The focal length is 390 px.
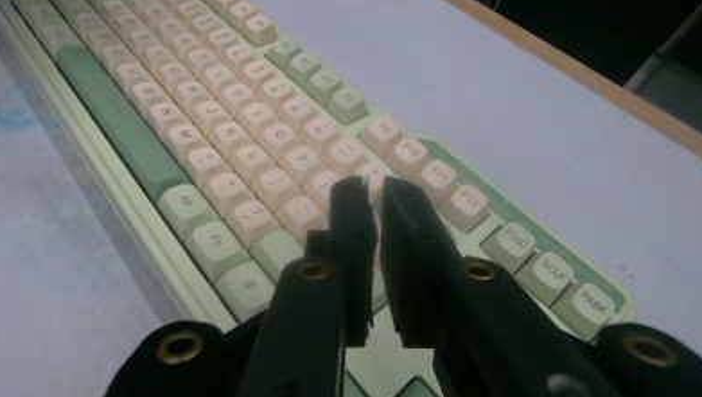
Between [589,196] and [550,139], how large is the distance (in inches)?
2.24

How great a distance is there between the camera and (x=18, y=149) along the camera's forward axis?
19.2 centimetres

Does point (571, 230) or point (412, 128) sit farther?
point (412, 128)

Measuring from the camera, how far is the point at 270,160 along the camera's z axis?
182 mm

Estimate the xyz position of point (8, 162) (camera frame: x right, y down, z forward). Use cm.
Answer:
(-16.8, -1.8, 18.6)

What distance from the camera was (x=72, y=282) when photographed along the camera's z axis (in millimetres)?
157

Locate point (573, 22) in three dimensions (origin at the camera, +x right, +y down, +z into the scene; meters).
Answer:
(0.878, -0.695, 1.550)

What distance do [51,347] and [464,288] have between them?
155 millimetres

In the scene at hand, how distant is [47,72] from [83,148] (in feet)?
0.196

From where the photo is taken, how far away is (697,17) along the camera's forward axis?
3.979ft

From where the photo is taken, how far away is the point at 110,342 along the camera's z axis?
0.146 m

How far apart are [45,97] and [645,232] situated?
0.367 metres

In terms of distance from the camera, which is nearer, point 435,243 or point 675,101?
point 435,243

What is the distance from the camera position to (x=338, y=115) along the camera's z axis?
0.212 m

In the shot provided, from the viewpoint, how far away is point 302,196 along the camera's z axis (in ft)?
0.564

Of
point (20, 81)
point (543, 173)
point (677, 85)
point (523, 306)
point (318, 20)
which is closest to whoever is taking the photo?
point (523, 306)

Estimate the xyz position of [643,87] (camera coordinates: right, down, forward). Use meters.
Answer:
(1.028, -0.392, 1.385)

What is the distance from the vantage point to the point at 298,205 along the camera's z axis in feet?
0.555

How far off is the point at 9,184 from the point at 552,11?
6.255 ft

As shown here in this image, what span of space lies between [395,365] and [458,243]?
2.48 inches

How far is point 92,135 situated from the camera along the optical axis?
0.595 ft

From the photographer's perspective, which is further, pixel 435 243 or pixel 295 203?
pixel 295 203

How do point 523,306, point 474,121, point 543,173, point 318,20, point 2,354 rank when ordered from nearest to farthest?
point 523,306 → point 2,354 → point 543,173 → point 474,121 → point 318,20
